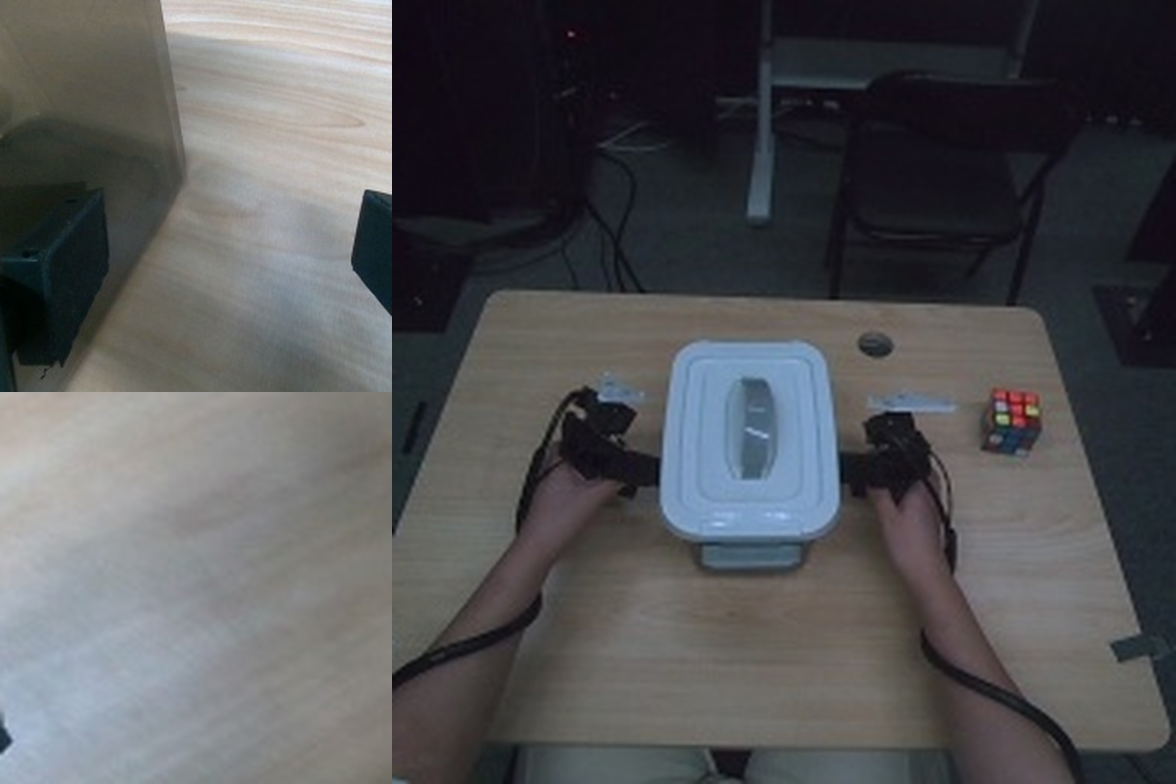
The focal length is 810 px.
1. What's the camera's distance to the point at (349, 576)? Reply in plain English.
Roughly 6 inches.
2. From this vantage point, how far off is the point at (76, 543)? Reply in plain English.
Maybe 6 inches.
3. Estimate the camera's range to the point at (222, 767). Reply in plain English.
It's 5 inches away.
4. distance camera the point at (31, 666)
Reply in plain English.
It's 6 inches away.
